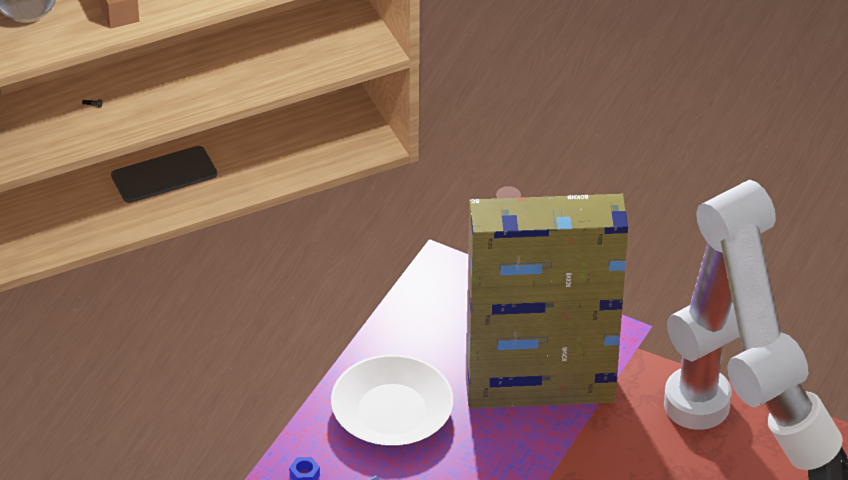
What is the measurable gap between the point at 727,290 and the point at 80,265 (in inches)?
59.27

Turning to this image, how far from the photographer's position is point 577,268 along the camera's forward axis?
3823mm

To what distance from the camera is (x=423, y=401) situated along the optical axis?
13.088 ft

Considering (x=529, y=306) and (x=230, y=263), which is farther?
(x=230, y=263)

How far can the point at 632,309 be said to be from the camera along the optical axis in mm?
4958

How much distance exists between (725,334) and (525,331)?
23.9 centimetres

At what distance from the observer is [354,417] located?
3.964 meters

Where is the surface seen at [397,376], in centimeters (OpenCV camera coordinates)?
(-3.3, 16.9, 401.2)

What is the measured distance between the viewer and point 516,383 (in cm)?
395.8

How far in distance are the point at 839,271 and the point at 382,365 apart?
1.225 m

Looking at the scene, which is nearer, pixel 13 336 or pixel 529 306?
pixel 529 306

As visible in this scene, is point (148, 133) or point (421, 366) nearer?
point (421, 366)

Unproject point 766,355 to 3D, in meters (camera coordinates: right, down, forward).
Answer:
(0.382, 0.129, 3.617)

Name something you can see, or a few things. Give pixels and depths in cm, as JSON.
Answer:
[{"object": "nut", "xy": [304, 465], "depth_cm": 390.9}]

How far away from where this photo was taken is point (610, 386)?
397.3 centimetres

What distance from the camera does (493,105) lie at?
5.281 m

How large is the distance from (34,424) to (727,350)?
3.426 feet

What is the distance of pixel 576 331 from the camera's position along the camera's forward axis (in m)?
3.899
